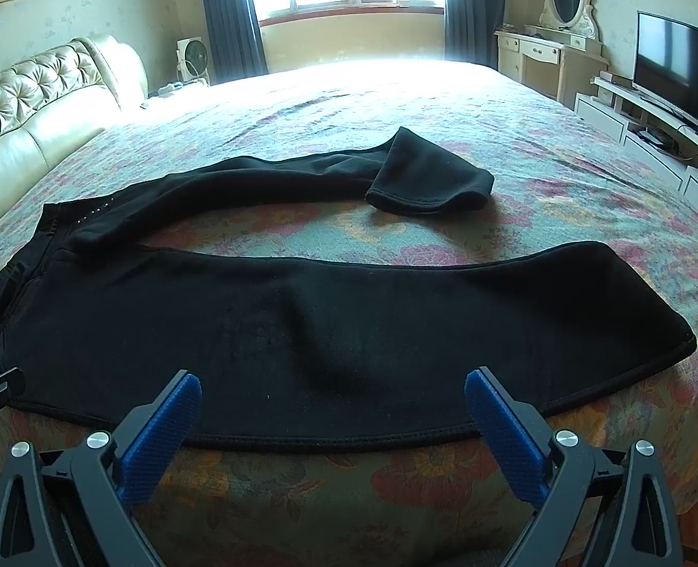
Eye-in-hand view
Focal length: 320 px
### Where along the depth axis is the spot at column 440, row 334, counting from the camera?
I'd say 22.5cm.

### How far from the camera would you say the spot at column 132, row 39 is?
About 143.8cm.

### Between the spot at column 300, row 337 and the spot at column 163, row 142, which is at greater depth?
The spot at column 163, row 142, it's more distant.

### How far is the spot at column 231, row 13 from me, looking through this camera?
It's roughly 196.6cm from the lens.

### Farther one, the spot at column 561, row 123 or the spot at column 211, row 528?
The spot at column 561, row 123 is more distant.

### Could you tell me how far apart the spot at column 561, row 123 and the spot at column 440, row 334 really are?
They're about 73.6cm apart.

